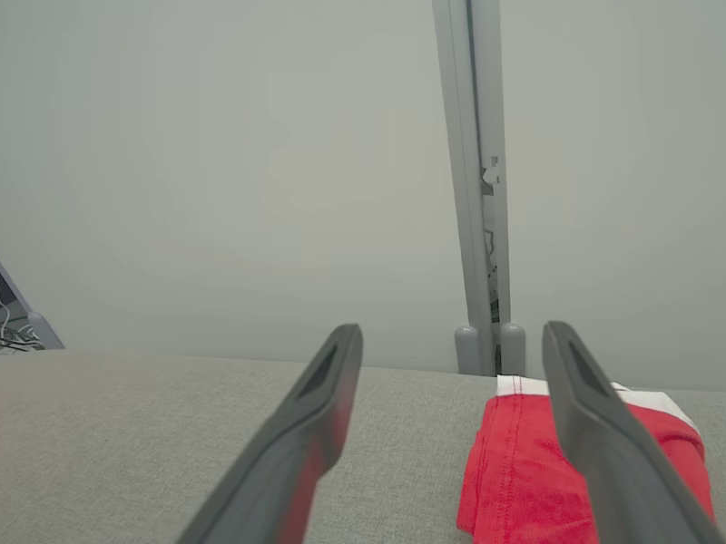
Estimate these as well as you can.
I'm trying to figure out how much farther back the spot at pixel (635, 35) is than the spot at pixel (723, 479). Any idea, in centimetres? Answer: Roughly 15.2 centimeters.
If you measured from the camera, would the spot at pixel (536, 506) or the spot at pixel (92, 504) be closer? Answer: The spot at pixel (536, 506).
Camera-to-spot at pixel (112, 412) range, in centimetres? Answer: Roughly 49.4 centimeters.
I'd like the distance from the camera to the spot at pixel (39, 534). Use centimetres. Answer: Roughly 35.5 centimeters.
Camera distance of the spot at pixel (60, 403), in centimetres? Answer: Roughly 53.9 centimeters.
